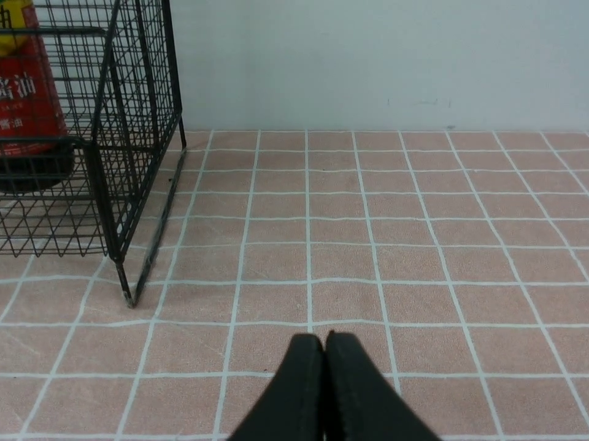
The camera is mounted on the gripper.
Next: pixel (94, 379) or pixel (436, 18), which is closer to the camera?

pixel (94, 379)

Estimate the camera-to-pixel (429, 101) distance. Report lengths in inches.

about 22 in

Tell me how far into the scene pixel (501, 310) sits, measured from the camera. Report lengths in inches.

about 14 in

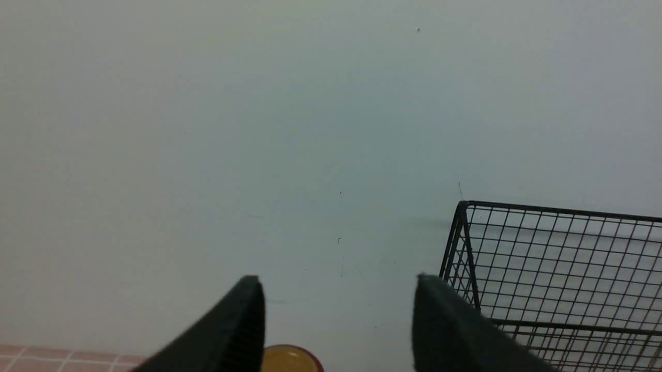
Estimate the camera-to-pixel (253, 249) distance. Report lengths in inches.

about 18 in

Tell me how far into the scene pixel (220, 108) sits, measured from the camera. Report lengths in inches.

about 15 in

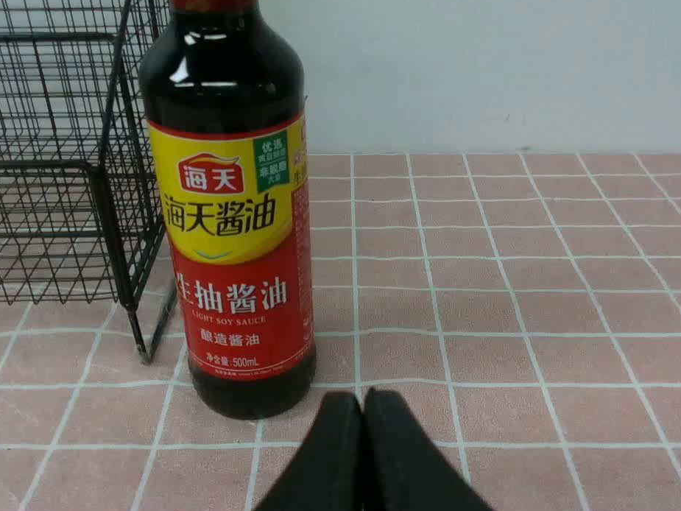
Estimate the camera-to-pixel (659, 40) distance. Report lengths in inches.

about 21 in

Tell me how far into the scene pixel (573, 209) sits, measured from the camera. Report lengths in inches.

about 20 in

